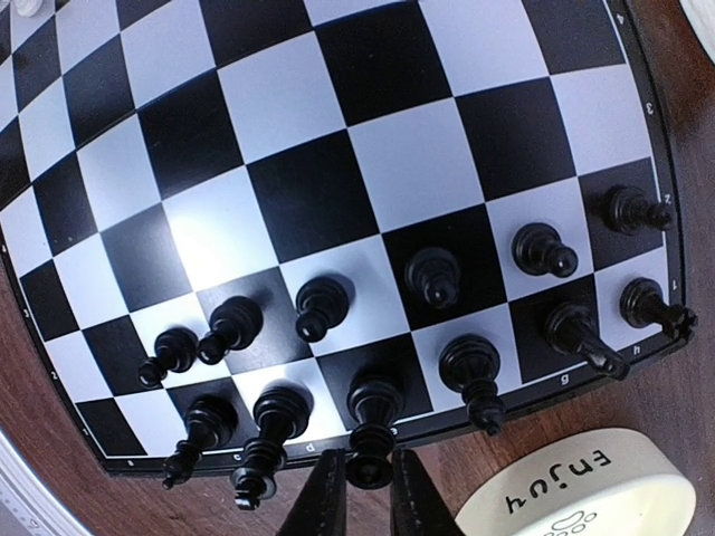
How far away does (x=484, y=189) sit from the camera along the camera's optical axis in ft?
0.339

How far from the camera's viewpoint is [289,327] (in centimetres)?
11.6

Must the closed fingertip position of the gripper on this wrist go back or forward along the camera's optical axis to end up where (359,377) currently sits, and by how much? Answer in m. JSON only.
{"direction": "forward", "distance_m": 0.025}

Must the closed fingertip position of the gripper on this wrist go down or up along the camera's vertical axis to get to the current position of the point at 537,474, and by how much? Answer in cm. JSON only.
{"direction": "down", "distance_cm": 3.3}

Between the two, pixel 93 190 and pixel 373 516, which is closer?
pixel 93 190

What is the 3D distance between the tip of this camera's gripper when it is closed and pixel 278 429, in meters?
0.032

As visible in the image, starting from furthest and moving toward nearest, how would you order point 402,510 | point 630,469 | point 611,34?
point 630,469
point 611,34
point 402,510

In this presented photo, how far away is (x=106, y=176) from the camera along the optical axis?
0.354 feet

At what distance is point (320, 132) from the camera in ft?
0.334

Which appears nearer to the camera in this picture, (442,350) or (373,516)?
(442,350)

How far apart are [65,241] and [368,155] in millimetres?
119

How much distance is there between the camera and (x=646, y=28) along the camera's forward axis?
0.325 feet

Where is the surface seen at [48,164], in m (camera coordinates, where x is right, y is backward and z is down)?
(-0.122, -0.108, -0.039)

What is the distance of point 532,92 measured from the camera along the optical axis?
96 mm

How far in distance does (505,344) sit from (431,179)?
0.187ft

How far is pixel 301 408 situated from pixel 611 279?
0.368ft

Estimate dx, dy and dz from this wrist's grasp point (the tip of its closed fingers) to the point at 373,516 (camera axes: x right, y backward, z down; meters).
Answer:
(0.004, -0.065, 0.068)

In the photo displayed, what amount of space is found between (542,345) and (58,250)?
0.597 feet

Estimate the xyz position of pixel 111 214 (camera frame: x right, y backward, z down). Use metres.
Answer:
(-0.088, -0.111, -0.017)

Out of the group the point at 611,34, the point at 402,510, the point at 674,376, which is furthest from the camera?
the point at 674,376

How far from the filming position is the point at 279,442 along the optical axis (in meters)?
0.103

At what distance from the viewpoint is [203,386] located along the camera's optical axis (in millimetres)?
124

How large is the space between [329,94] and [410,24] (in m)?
0.032

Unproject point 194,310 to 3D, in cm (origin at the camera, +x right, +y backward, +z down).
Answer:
(-5.6, -11.7, 1.5)

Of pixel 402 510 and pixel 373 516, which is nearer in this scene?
pixel 402 510

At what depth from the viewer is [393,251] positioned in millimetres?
109

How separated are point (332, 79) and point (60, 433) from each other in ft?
0.791
